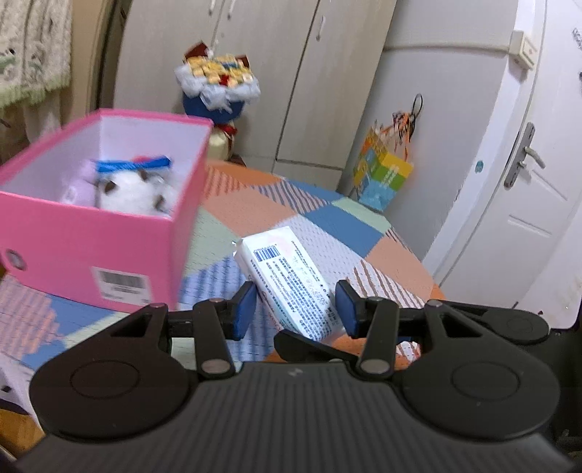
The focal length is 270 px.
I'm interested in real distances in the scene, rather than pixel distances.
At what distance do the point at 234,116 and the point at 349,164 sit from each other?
26.44 inches

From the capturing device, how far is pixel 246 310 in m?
0.124

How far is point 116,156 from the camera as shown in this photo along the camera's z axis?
378 millimetres

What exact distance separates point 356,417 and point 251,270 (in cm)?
12.2

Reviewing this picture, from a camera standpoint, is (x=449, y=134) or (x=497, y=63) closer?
(x=497, y=63)

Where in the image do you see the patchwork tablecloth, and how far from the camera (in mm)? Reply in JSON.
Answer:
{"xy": [367, 237], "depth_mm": 452}

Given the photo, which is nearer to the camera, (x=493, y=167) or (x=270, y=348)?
(x=270, y=348)

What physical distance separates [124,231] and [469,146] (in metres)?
0.775

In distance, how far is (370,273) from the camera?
360 millimetres

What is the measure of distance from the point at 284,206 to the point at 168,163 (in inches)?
8.05

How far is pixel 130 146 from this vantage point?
1.228 feet

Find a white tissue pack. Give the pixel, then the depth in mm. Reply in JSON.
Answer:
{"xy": [291, 281], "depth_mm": 157}

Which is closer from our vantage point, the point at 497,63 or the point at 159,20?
the point at 497,63

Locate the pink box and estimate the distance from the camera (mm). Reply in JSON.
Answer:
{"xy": [91, 251], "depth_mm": 156}

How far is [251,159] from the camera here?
1100 millimetres

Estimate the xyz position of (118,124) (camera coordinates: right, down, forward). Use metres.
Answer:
(-0.284, -0.161, 0.350)

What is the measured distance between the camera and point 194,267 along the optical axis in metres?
0.281

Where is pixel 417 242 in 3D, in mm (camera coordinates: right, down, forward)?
(381, 55, 783)

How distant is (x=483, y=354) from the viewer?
53 mm

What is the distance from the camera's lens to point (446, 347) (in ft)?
0.198
